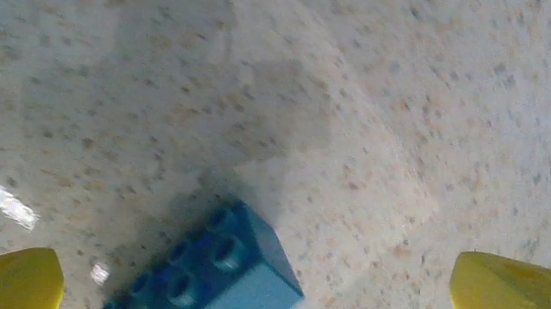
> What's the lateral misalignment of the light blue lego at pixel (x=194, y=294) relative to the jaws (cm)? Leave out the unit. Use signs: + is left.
+1.6
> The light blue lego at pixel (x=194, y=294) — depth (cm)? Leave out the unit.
10.5
